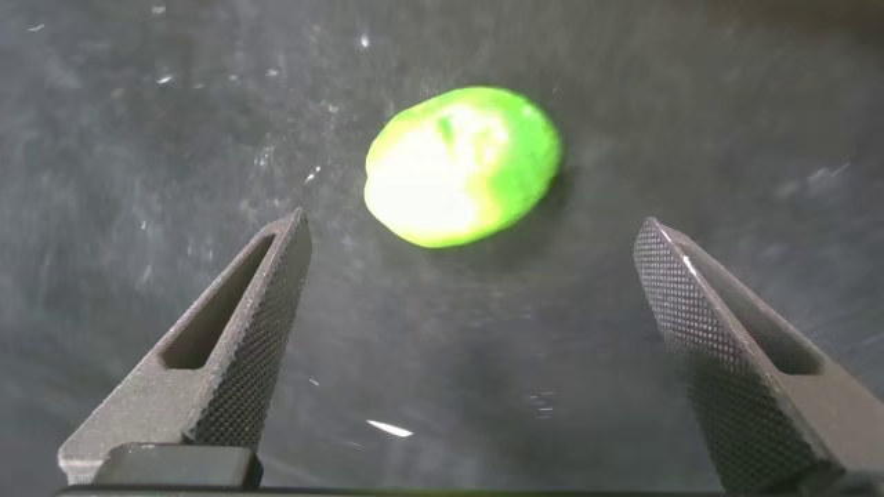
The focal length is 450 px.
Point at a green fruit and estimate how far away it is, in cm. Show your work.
Location: (464, 153)
Endpoints: (367, 207), (553, 125)
Size in pixels = sqrt((553 - 367)^2 + (207 - 125)^2) = 203 px
Real size: about 8.4 cm
Distance = focal length * real size / size in pixels = 450 * 8.4 / 203 = 18.6 cm
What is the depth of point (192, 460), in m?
0.063
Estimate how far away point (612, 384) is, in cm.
22.9
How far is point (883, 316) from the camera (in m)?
0.203
